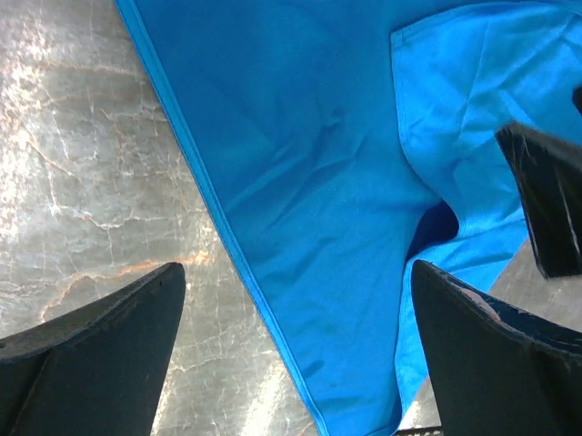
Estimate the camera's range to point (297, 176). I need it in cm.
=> 25.1
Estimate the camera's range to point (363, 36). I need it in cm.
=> 23.3
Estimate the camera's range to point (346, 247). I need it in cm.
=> 29.0
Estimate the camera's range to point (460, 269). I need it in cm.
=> 34.5
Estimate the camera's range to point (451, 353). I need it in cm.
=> 10.7
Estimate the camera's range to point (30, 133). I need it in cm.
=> 18.7
